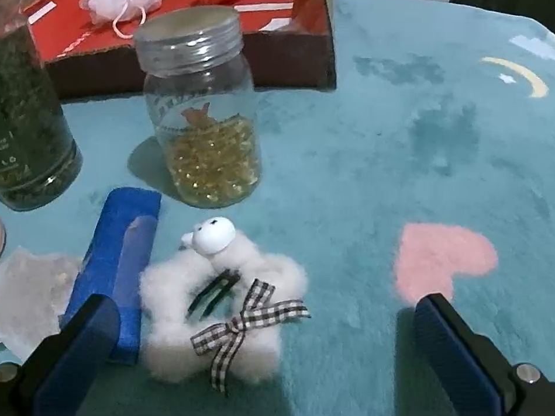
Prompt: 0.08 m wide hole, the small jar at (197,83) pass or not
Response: yep

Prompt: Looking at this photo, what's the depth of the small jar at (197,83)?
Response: 11.9 cm

